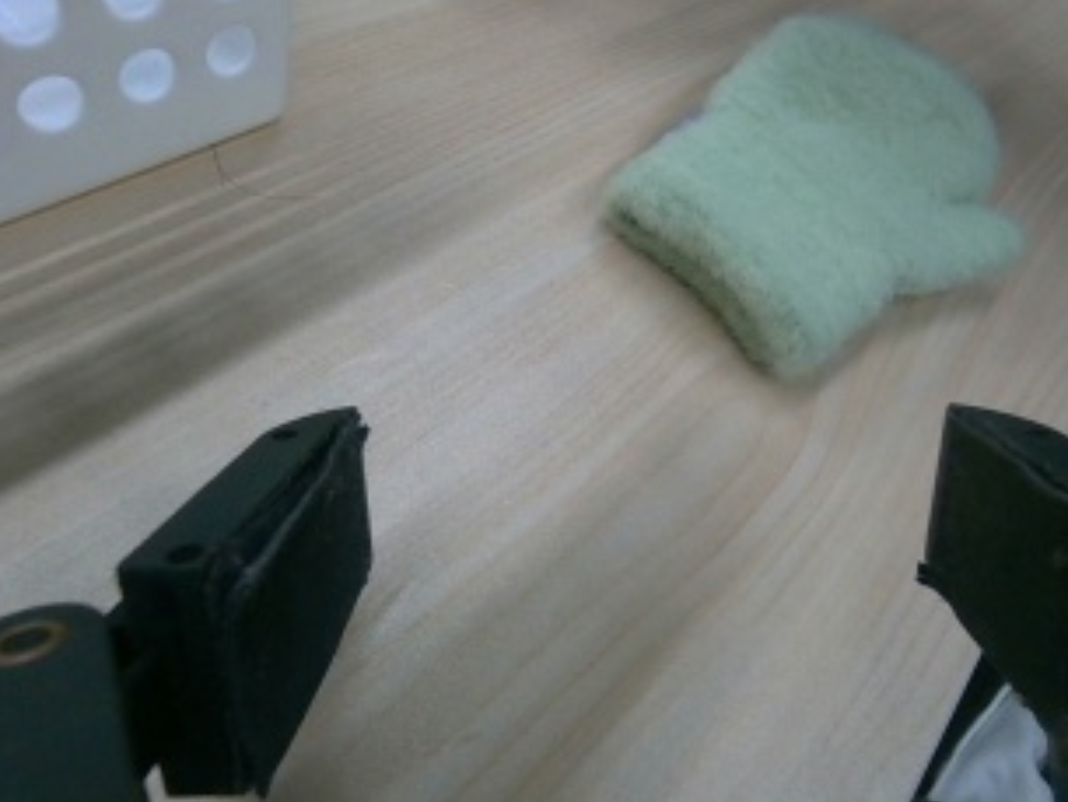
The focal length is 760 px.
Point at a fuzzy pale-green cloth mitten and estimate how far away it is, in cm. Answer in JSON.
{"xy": [800, 201], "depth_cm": 17.2}
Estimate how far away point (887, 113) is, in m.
0.20
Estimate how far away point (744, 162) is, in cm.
17.4
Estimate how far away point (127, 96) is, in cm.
12.2
